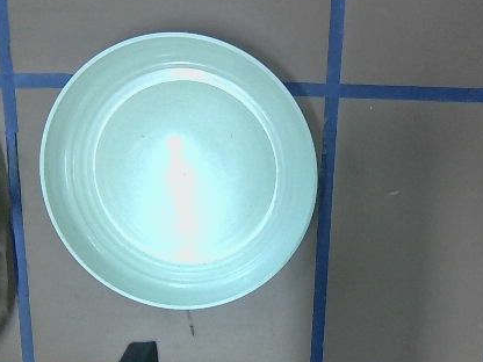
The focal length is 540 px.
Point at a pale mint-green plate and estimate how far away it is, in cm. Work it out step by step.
Position in the image: (178, 160)
Endpoints: (41, 171), (316, 171)
Apparent size = 316 - 41 = 275 px
Real size ~ 19.6 cm
Depth = focal length * real size / apparent size = 540 * 19.6 / 275 = 38.5 cm
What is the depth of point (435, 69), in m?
0.39
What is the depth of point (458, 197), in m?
0.41
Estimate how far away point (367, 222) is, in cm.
41.3
